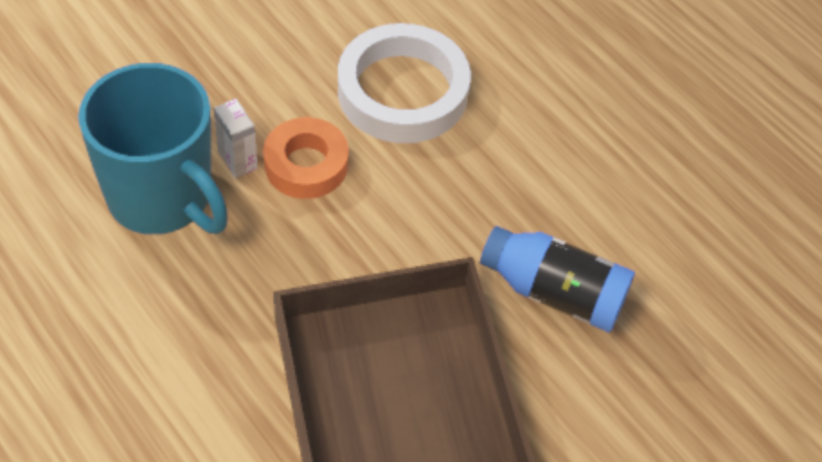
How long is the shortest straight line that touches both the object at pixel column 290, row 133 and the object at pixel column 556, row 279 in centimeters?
12.4 cm
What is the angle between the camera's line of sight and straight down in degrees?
34°
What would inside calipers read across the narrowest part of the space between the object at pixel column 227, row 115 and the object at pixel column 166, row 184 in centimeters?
1.2 cm
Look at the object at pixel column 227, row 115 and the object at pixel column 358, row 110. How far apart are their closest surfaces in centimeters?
8.3 cm
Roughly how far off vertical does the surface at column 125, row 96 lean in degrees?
3°
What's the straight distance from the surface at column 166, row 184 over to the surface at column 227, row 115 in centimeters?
7.9 cm
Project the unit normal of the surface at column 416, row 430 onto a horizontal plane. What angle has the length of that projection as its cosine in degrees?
90°
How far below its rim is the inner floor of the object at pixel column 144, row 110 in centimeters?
9.1 cm
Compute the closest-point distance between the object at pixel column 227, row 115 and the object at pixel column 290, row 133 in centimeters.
0.5 cm
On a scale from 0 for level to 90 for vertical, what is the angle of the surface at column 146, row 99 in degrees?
87°
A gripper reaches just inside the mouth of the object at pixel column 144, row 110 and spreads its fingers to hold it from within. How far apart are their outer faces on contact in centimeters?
7.8 cm
